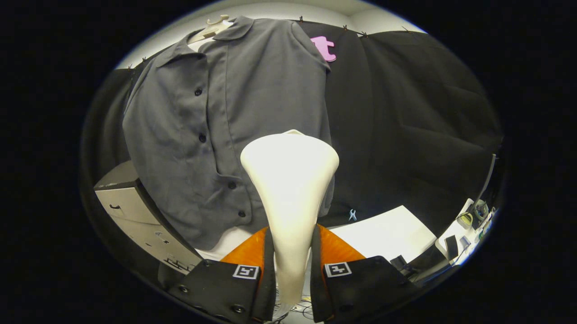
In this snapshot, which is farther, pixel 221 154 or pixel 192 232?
pixel 192 232

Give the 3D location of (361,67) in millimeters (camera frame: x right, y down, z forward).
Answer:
(489, -818, 720)

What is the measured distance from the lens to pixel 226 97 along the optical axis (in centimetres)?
20.7

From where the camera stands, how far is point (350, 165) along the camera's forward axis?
3.474 ft

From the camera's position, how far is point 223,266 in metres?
0.058

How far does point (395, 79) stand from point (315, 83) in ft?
3.105

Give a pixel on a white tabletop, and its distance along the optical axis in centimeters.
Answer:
(387, 234), 55.9 centimeters

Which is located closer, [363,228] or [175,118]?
[175,118]

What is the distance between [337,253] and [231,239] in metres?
0.341

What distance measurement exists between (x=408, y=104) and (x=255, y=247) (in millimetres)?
1072

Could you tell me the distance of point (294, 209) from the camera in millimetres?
123

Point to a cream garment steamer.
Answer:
(291, 180)

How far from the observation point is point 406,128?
70.6 cm

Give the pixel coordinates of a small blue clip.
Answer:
[352, 215]

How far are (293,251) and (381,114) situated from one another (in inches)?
43.44

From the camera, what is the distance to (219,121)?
8.73 inches

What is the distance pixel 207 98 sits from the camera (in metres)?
0.200

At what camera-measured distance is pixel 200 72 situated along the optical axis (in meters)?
0.171

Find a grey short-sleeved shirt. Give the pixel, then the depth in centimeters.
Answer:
(235, 122), 22.8 centimeters

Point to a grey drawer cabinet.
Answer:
[135, 211]

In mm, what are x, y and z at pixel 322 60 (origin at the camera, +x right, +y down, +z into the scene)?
(53, -212, 184)

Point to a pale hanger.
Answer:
(216,26)

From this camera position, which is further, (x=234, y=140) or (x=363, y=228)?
(x=363, y=228)
